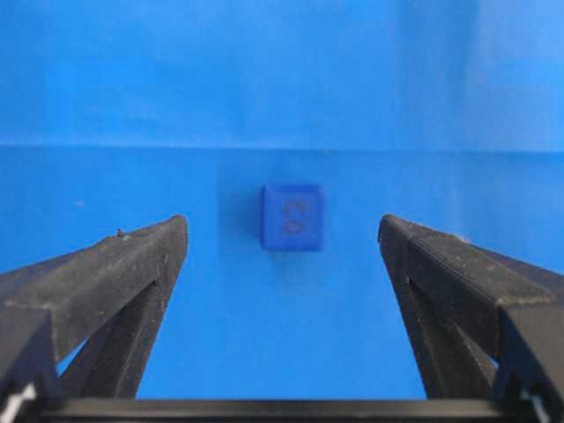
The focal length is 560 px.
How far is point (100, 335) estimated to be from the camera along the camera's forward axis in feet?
0.437

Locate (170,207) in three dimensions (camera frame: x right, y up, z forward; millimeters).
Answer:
(-69, 0, 378)

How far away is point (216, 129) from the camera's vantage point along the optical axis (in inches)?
14.91

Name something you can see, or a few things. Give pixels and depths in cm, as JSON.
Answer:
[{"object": "blue block", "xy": [291, 218], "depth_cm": 33.9}]

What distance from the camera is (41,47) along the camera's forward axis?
37.4cm

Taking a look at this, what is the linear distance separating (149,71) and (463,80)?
0.213m

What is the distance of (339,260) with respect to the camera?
1.252 feet

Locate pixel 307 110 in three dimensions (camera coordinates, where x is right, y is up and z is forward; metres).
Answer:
(0.023, 0.066, 0.380)

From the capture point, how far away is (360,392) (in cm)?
38.2

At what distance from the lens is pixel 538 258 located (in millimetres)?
383

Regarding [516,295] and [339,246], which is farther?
[339,246]

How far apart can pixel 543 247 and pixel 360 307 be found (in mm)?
132

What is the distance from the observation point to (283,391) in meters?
0.381

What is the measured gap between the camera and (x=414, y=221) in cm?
38.2

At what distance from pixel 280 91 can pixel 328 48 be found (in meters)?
0.043

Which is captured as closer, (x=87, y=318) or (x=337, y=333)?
(x=87, y=318)
